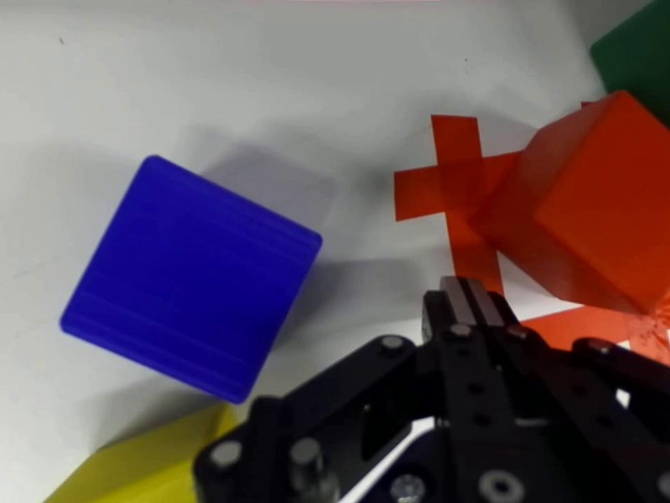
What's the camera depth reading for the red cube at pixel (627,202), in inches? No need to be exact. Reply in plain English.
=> It's about 5 in away.
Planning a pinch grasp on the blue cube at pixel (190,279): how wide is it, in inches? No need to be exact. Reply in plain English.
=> Looks like 2 in.
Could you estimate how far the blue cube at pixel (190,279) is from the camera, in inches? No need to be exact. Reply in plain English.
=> It's 5 in away.
